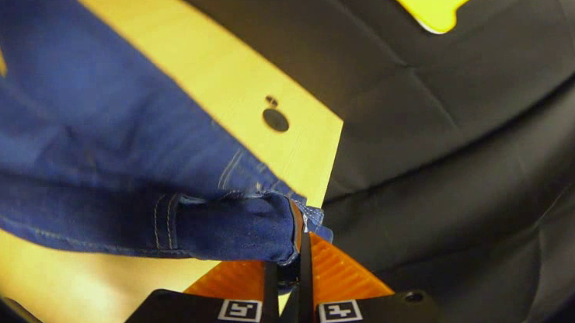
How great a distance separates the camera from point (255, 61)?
469 mm

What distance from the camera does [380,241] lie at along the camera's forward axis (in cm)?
68.4

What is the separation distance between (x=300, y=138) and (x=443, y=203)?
1.471 feet

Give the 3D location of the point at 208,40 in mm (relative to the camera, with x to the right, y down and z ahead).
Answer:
(-154, -259, 409)

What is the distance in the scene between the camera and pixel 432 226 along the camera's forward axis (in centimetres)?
58.0

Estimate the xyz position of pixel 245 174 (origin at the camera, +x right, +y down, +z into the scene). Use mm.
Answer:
(-57, 21, 338)

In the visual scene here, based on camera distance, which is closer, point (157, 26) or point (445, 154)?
point (157, 26)

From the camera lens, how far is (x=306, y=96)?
1.748 ft

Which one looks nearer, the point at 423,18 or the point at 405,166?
the point at 423,18

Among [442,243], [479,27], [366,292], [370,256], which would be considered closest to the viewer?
[366,292]

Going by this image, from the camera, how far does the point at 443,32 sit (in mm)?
316

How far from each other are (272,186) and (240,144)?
8.3 centimetres

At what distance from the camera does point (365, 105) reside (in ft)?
1.73

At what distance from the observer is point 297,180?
16.46 inches

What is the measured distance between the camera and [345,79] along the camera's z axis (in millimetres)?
476

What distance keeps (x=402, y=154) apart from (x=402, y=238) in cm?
27.9

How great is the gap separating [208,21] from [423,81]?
0.47 m

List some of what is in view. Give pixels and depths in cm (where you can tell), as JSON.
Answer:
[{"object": "worktop", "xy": [221, 64], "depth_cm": 40.9}, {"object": "jeans", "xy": [96, 150]}]
